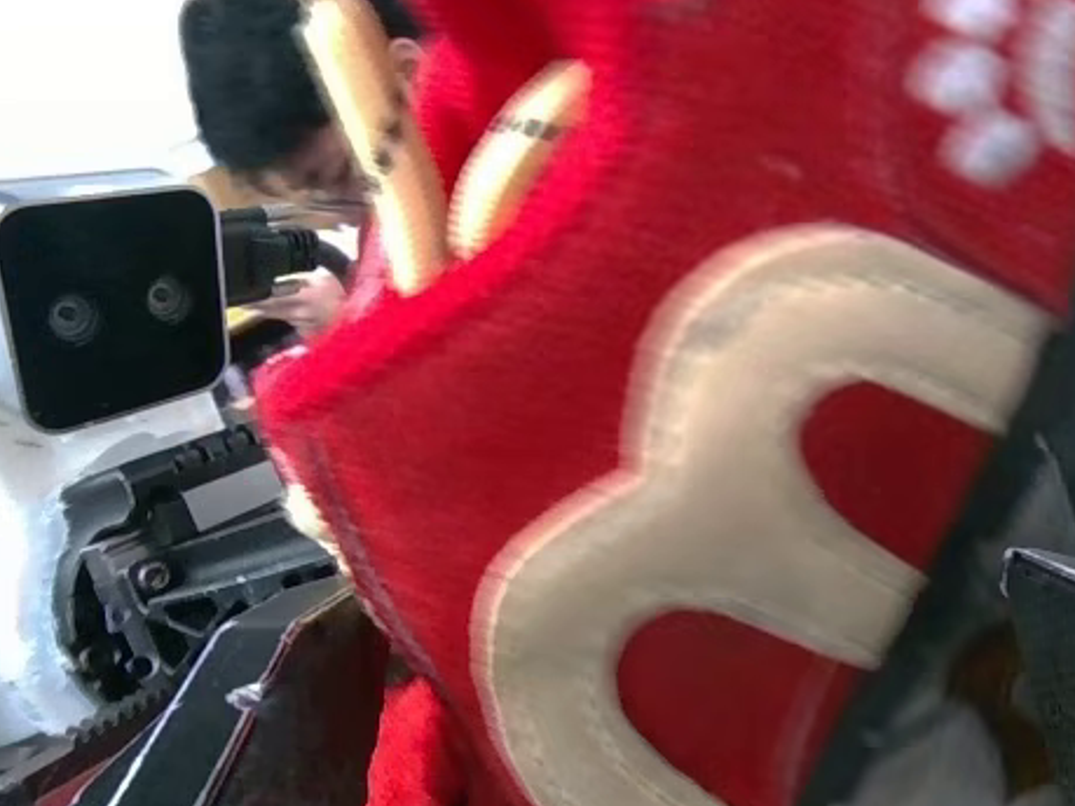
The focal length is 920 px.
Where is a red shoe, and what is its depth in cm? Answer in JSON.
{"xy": [647, 474], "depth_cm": 7.1}
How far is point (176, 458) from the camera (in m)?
0.161
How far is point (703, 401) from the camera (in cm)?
6.9
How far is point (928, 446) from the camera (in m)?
0.075
